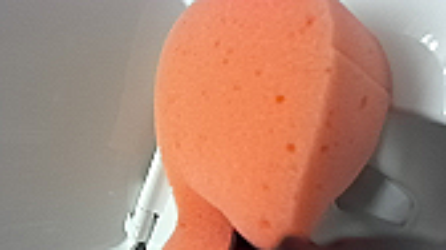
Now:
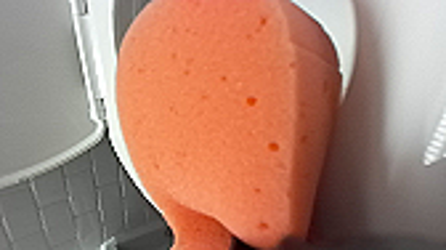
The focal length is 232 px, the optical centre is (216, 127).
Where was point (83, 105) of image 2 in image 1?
[123, 205]
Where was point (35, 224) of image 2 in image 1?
out of view
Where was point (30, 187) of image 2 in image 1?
out of view
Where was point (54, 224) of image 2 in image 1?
out of view
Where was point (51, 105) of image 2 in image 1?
[77, 193]
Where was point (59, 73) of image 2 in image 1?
[113, 152]
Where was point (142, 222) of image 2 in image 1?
out of view
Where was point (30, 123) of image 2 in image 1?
[30, 214]
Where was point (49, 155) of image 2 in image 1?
out of view
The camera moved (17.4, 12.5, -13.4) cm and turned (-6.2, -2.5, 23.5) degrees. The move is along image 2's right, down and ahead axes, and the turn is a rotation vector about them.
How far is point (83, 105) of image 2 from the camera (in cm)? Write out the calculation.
Same point in image 1: (123, 205)
Lens distortion: small
Without the rotation = (123, 205) rotated by (6.2, 2.5, -23.5) degrees = (169, 204)
Disparity in y = 204 - 105 = 99 px
Pixels from centre = 204 - 127 = 77 px
Depth = (focal length * move down - pixels from centre * move ahead) / disparity = (232 * 12.5 - 77 * (-13.4)) / 99 = (2900 - (-1031.8)) / 99 = 3931.8 / 99 = 39.7 cm
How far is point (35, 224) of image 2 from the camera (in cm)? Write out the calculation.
Same point in image 1: out of view, so can't triangulate
Depth by eye: about 66.1 cm
